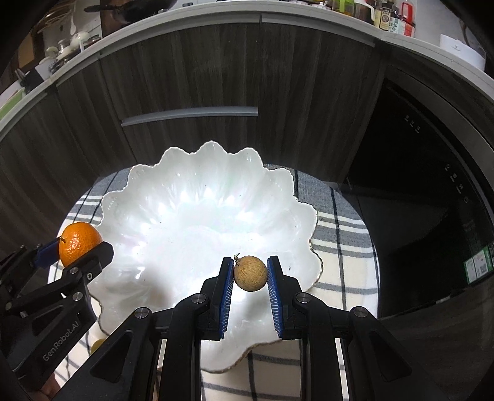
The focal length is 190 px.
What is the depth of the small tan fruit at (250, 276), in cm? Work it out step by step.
Actual size ≈ 2.2 cm
Edges: (250, 255), (250, 291)
Size in the image = 291 − 255 = 36 px
Distance = focal length × actual size / size in the image = 190 × 2.2 / 36 = 11.6 cm
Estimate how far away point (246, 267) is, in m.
0.109
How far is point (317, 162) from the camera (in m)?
0.764
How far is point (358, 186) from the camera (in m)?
0.658
